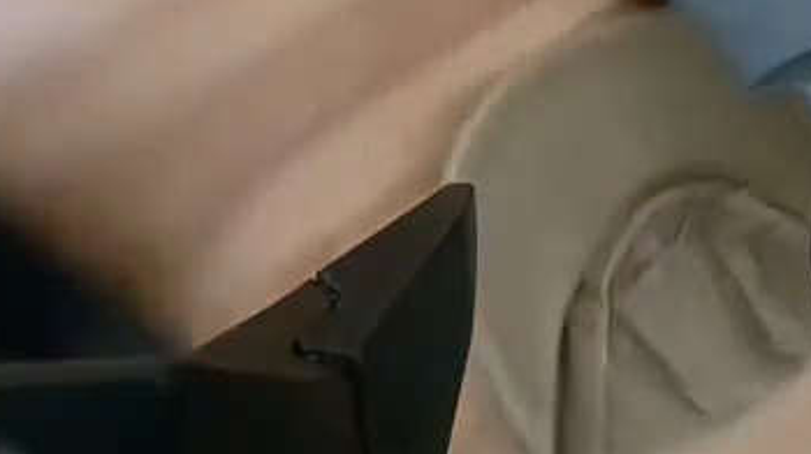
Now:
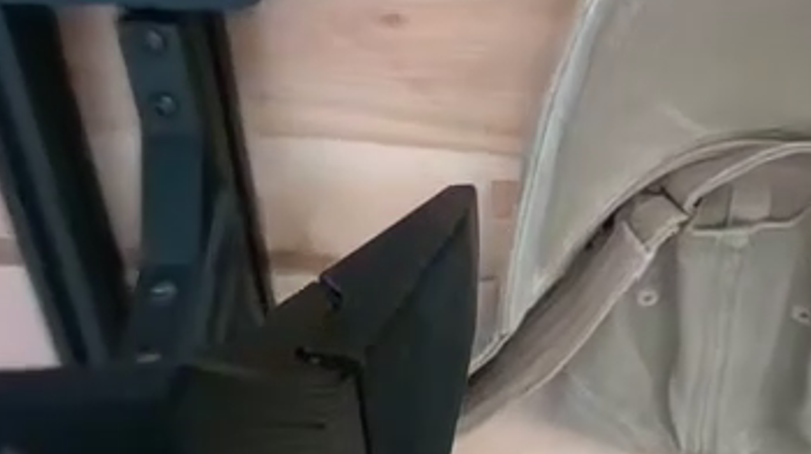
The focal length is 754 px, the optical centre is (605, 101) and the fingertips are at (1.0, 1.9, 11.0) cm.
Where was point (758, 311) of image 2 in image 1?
[700, 302]
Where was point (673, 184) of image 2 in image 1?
[587, 286]
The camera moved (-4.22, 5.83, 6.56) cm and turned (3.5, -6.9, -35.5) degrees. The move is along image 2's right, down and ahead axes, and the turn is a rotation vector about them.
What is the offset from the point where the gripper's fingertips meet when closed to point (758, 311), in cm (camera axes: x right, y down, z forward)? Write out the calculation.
In image 1: (700, 302)
Lens distortion: small
With the camera's turn undone = (700, 302) rotated by (-3.5, 6.9, 35.5) degrees = (637, 398)
Disparity in x = 637 - 758 = -121 px
Pixels from centre = 637 - 605 = 32 px
Depth = (focal length * move right - pixels from centre * move ahead) / disparity = (754 * (-4.22) - 32 * 6.56) / (-121) = (-3181.88 - 209.92) / (-121) = -3391.8 / (-121) = 28.0 cm
Right of the camera = (x - centre x) * depth / focal length = (758 - 605) * 28.0 / 754 = 5.7 cm
Down from the camera = (y - centre y) * depth / focal length = (311 - 101) * 28.0 / 754 = 7.8 cm
From the fingertips = (right, down, depth) - fingertips = (5.7, 7.8, 28.0) - (1.0, 1.9, 11.0) = (4.7, 5.9, 17.0) cm
Between the fingers? no
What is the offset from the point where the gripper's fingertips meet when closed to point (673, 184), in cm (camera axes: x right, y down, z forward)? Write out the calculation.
In image 1: (587, 286)
Lens distortion: small
With the camera's turn undone = (587, 286) rotated by (-3.5, 6.9, 35.5) degrees = (553, 314)
Disparity in y = 314 - 184 = 130 px
Pixels from centre = 314 - 101 = 213 px
Depth = (focal length * move down - pixels from centre * move ahead) / disparity = (754 * 5.83 - 213 * 6.56) / 130 = (4395.82 - 1397.28) / 130 = 2998.54 / 130 = 23.1 cm
Right of the camera = (x - centre x) * depth / focal length = (673 - 605) * 23.1 / 754 = 2.1 cm
Down from the camera = (y - centre y) * depth / focal length = (184 - 101) * 23.1 / 754 = 2.5 cm
From the fingertips = (right, down, depth) - fingertips = (2.1, 2.5, 23.1) - (1.0, 1.9, 11.0) = (1.1, 0.6, 12.1) cm
Between the fingers? no
